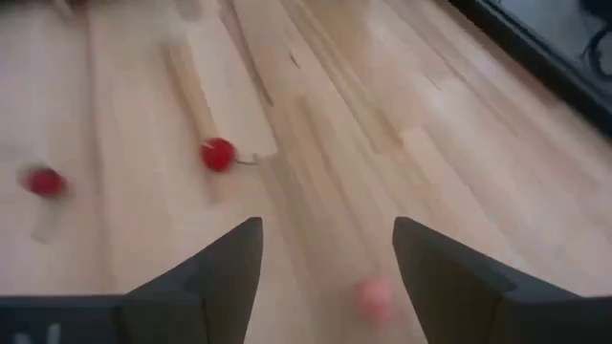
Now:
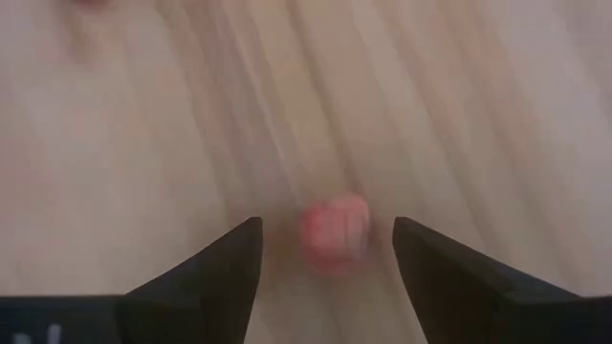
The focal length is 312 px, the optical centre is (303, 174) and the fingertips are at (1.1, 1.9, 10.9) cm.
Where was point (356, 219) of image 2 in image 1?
[385, 291]
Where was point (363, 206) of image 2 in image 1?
[388, 285]
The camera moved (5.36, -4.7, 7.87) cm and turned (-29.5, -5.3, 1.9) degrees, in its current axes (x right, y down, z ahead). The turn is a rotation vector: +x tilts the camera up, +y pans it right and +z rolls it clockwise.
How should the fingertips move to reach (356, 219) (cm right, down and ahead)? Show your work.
Same point in image 1: (385, 291)
Lens distortion: small
Without the rotation = (385, 291) rotated by (29.5, 5.3, -1.9) degrees = (413, 123)
Shift in y = 123 − 219 = -96 px
Pixels from centre = 123 − 174 = -51 px
Depth = (focal length × move down − pixels from centre × move ahead) ÷ shift = (312 × (-4.7) − (-51) × 7.87) ÷ (-96) = (-1466.4 − (-401.37)) ÷ (-96) = -1065.03 ÷ (-96) = 11.1 cm
Right of the camera = (x − centre x) × depth ÷ focal length = (356 − 303) × 11.1 ÷ 312 = 1.9 cm
Down from the camera = (y − centre y) × depth ÷ focal length = (219 − 174) × 11.1 ÷ 312 = 1.6 cm
From the fingertips = (right, down, depth) − fingertips = (1.9, 1.6, 11.1) − (1.1, 1.9, 10.9) = (0.8, -0.3, 0.2) cm
Between the fingers? yes
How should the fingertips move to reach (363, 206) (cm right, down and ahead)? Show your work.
Same point in image 1: (388, 285)
Lens distortion: small
Without the rotation = (388, 285) rotated by (29.5, 5.3, -1.9) degrees = (417, 117)
Shift in y = 117 − 206 = -89 px
Pixels from centre = 117 − 174 = -57 px
Depth = (focal length × move down − pixels from centre × move ahead) ÷ shift = (312 × (-4.7) − (-57) × 7.87) ÷ (-89) = (-1466.4 − (-448.59)) ÷ (-89) = -1017.81 ÷ (-89) = 11.4 cm
Right of the camera = (x − centre x) × depth ÷ focal length = (363 − 303) × 11.4 ÷ 312 = 2.2 cm
Down from the camera = (y − centre y) × depth ÷ focal length = (206 − 174) × 11.4 ÷ 312 = 1.2 cm
From the fingertips = (right, down, depth) − fingertips = (2.2, 1.2, 11.4) − (1.1, 1.9, 10.9) = (1.1, -0.7, 0.5) cm
Between the fingers? maybe
